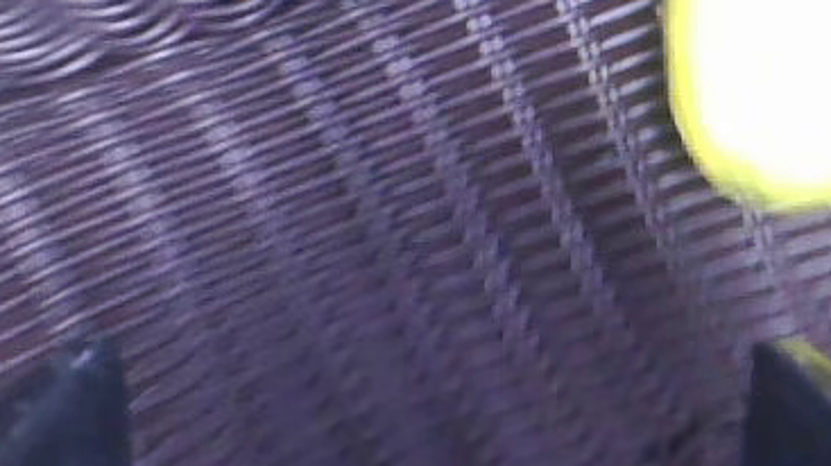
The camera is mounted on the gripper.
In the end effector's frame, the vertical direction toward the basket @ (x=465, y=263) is down.
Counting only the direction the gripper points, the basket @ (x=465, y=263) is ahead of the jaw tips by 132 mm.
